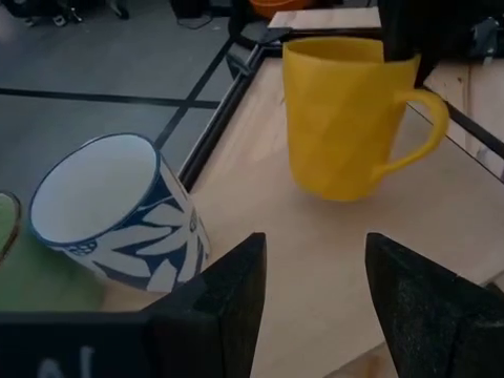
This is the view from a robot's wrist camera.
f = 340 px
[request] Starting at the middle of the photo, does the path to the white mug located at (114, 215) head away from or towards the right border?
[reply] Away from.
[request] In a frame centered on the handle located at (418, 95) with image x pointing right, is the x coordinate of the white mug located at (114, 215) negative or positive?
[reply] Negative.
